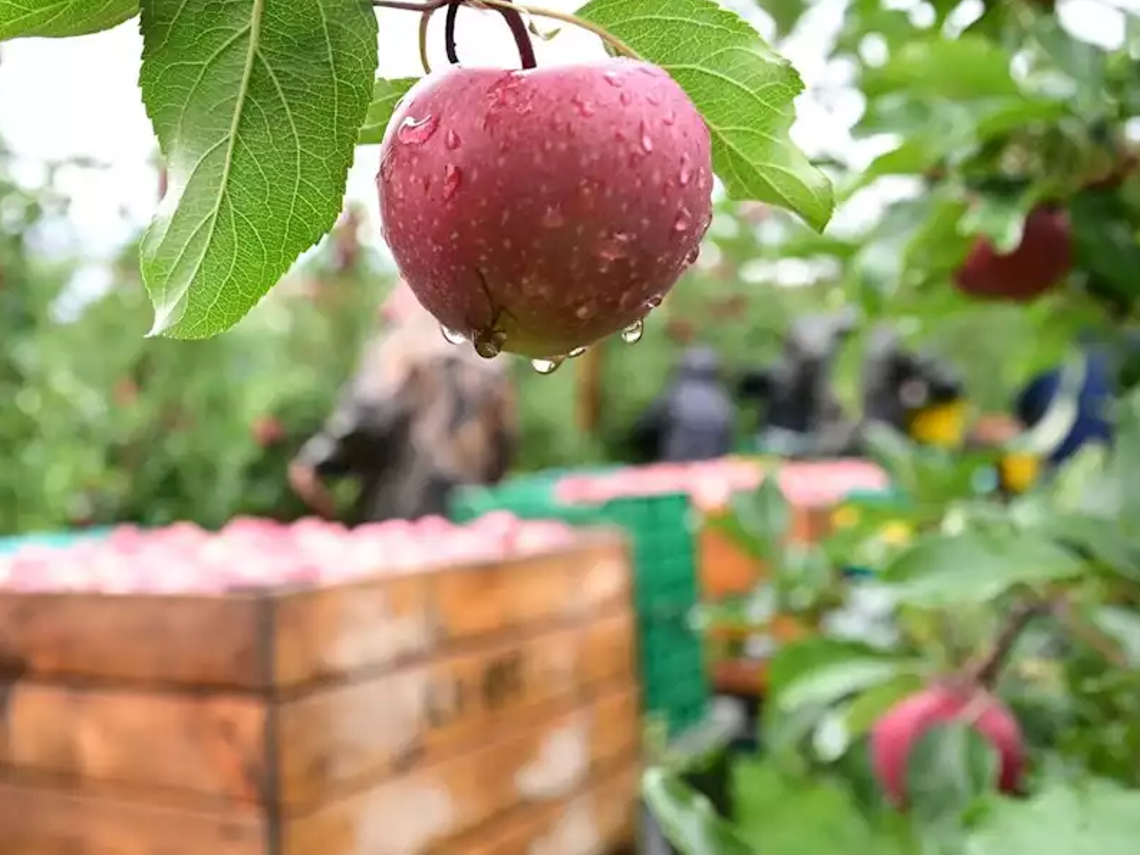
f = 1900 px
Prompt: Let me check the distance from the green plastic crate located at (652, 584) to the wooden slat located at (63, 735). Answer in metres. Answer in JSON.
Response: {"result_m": 1.80}

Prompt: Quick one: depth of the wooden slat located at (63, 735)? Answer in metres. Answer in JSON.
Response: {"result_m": 3.10}

